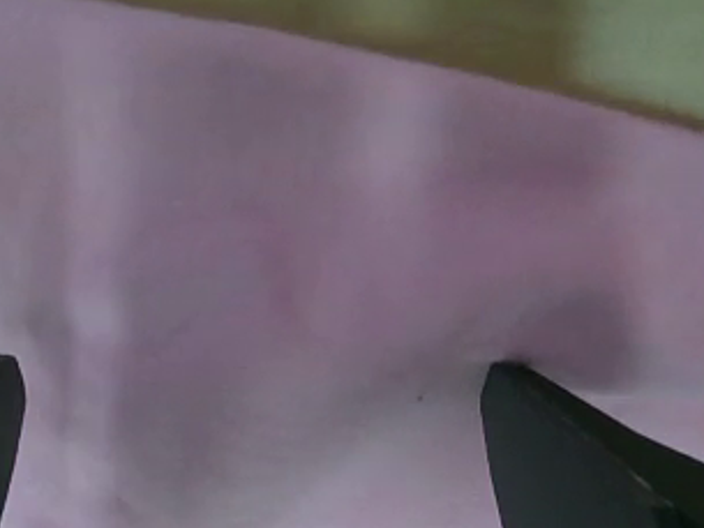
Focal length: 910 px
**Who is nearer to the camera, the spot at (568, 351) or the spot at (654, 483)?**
Of the spot at (654, 483) and the spot at (568, 351), the one nearer the lens is the spot at (654, 483).

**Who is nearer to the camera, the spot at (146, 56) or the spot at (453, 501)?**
Of the spot at (453, 501) and the spot at (146, 56), the one nearer the lens is the spot at (146, 56).

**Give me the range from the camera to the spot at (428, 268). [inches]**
The distance between the lens and the spot at (428, 268) is 5.8 inches.

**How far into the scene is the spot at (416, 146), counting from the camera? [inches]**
Looking through the camera, the spot at (416, 146) is about 5.6 inches away.

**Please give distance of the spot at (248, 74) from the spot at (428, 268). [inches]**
The real-world distance between the spot at (248, 74) and the spot at (428, 268) is approximately 1.7 inches.

